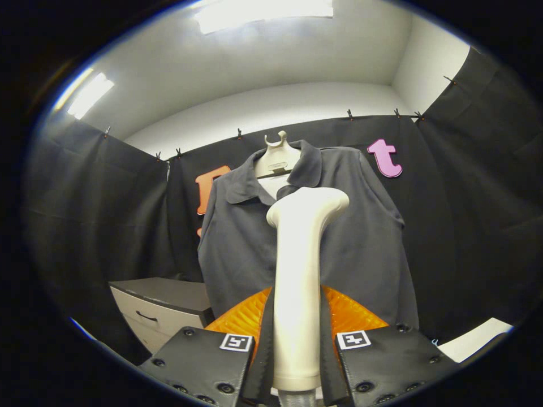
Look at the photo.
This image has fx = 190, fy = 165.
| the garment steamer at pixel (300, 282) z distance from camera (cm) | 11 |
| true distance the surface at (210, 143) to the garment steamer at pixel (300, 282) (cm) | 149 |
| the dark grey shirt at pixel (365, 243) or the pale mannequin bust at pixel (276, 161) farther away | pale mannequin bust |
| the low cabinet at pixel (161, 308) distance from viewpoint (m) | 0.38 |
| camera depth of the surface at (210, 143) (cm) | 136 |
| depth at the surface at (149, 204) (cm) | 111 |
